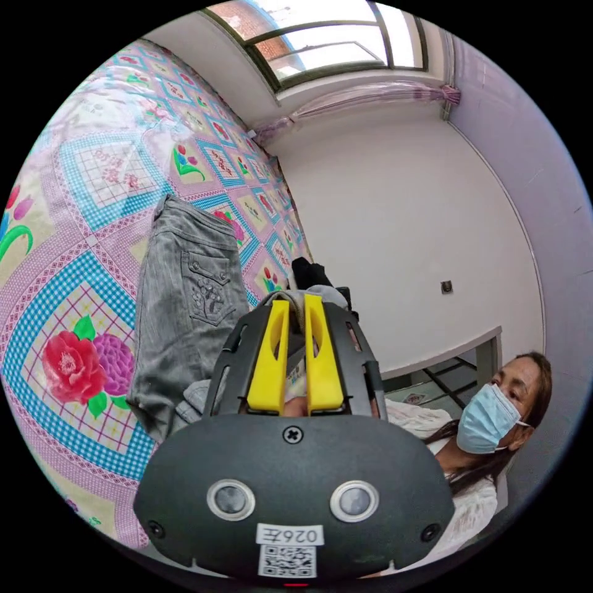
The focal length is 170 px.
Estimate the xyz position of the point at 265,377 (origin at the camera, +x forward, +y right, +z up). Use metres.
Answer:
(0.071, -0.015, -0.033)

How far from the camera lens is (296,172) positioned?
1.22 m

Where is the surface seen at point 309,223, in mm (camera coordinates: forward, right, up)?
(1210, 66, 590)

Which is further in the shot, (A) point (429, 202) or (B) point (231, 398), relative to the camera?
(A) point (429, 202)

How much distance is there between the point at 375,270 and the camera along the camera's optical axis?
3.429 ft

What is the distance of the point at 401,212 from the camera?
96.1cm

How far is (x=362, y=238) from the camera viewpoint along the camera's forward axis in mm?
1069

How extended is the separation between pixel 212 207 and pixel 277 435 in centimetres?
53.9

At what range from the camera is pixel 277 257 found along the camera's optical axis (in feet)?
2.38

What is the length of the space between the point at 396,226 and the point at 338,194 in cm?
47.8

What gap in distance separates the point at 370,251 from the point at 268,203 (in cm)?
69.5

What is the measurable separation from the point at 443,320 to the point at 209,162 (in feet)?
4.75

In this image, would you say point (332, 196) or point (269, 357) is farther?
point (332, 196)

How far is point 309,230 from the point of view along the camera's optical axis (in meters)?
1.21

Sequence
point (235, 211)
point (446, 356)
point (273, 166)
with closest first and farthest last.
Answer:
point (235, 211), point (446, 356), point (273, 166)

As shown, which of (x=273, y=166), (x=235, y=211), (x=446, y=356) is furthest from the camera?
(x=273, y=166)

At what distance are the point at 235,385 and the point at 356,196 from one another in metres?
1.34

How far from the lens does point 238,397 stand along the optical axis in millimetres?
63

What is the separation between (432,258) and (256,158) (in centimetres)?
132.7

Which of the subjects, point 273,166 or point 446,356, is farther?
point 273,166

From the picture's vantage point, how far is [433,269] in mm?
906

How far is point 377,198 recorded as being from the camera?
3.325 feet

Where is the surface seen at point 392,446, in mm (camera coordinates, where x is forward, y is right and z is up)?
(40, 30, -47)
